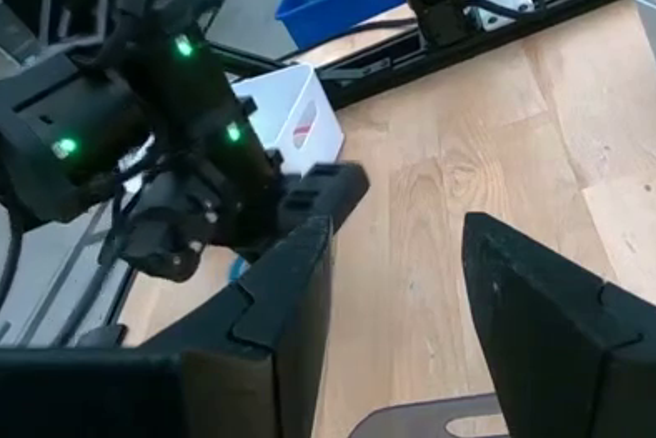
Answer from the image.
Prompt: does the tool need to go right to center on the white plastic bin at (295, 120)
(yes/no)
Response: No.

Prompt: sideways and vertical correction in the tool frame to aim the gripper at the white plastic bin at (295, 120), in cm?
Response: Left: 5.3cm, then down: 8.9cm.

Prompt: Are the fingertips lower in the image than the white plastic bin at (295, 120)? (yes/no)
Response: Yes.

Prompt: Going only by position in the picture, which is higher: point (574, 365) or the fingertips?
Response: The fingertips.

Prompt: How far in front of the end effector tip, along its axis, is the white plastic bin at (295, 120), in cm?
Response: About 34.7cm.

